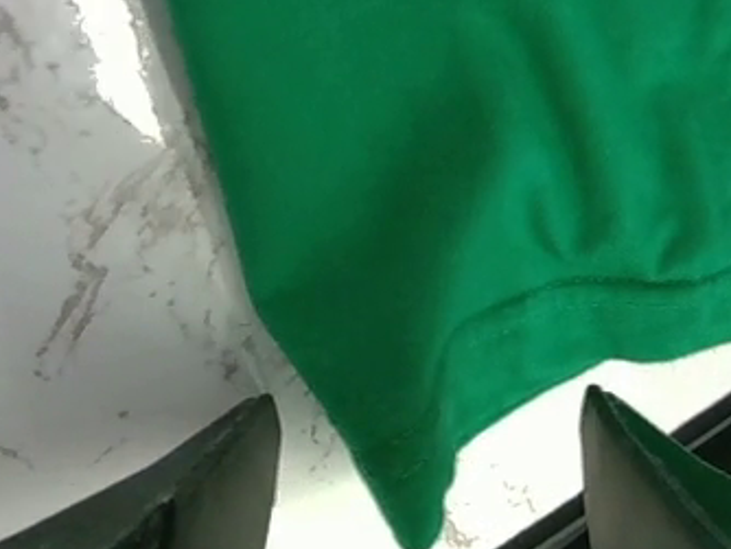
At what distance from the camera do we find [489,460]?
0.191 m

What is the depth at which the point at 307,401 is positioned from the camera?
158 millimetres

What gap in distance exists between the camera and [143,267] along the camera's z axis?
13.3 centimetres

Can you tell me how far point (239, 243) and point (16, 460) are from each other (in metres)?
0.047

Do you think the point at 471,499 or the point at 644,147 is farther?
the point at 471,499

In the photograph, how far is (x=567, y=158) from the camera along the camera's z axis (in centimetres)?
16.1

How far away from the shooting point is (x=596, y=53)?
159 millimetres

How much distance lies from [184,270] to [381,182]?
3.5 centimetres

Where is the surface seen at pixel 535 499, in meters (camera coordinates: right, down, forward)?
(0.041, 0.055, 0.205)

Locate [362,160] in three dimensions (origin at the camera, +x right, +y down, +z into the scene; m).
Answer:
(0.000, -0.019, 0.142)

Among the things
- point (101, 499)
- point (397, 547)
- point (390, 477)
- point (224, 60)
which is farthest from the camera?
point (397, 547)

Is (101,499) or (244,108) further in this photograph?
(244,108)

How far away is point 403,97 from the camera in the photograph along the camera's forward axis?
0.143m

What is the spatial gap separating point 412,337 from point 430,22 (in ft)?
0.174

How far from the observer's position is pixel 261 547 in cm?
13.7

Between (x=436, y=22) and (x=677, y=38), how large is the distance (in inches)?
2.37

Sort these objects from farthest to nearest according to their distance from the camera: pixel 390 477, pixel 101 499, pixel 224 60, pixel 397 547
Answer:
pixel 397 547
pixel 390 477
pixel 224 60
pixel 101 499

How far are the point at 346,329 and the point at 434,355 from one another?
1.7cm

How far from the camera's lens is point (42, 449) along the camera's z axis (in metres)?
0.133

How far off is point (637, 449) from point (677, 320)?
7.9cm

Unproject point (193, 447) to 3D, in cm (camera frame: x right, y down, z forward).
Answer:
(-2.4, 2.4, 11.9)

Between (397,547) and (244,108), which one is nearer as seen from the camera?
(244,108)

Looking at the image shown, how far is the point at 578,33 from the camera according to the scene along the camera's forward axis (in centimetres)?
15.5
